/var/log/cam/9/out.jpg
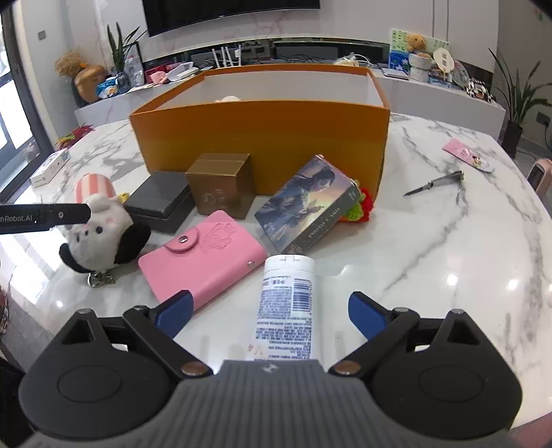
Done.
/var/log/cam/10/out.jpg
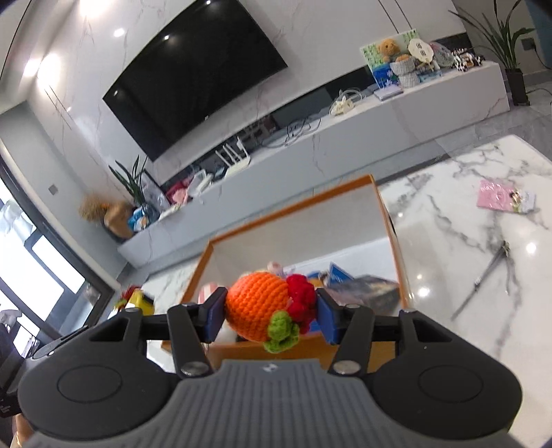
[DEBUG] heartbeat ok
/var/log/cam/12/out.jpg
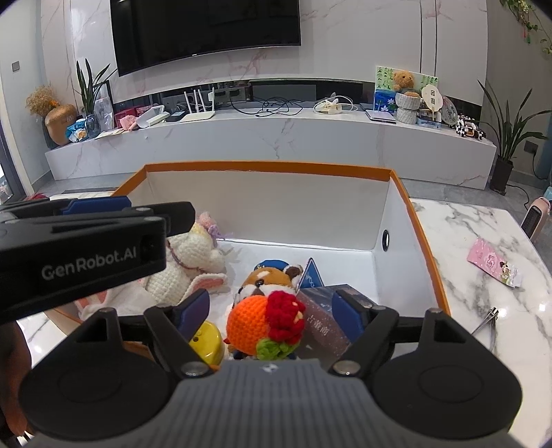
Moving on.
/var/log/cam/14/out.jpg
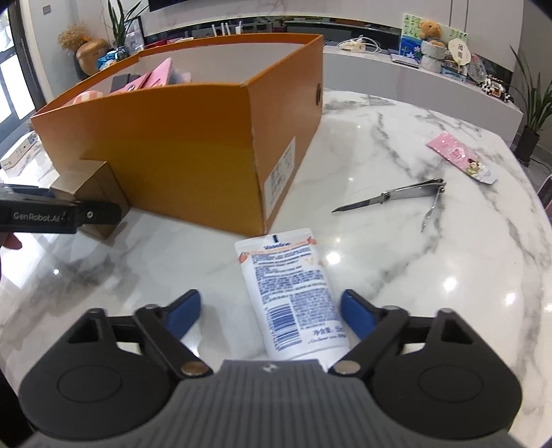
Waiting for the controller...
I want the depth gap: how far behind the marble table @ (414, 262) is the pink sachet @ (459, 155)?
Approx. 9 cm
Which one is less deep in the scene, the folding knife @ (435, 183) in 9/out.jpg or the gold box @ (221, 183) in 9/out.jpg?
The gold box
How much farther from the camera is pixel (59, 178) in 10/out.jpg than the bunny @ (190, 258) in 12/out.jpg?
173 cm
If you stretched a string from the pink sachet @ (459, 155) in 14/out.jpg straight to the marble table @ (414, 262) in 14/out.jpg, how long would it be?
Approx. 20 cm
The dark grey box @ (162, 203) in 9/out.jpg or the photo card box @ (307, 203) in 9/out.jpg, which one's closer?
The photo card box
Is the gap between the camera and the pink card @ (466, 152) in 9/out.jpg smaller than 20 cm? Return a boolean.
False
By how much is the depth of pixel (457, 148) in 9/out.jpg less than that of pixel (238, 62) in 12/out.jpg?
91 cm
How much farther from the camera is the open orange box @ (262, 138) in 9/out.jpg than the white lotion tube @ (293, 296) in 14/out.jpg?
11 cm
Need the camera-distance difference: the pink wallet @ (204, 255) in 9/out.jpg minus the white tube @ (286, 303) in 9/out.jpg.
Approx. 4 cm
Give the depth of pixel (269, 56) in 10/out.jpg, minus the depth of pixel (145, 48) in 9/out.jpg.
-26 cm
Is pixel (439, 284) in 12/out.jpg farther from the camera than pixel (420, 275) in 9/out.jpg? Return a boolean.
False
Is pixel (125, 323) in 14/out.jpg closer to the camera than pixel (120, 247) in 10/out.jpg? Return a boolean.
True
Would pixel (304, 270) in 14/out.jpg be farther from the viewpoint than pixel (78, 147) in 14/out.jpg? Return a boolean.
False
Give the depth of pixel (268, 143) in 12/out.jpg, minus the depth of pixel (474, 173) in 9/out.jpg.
101 cm
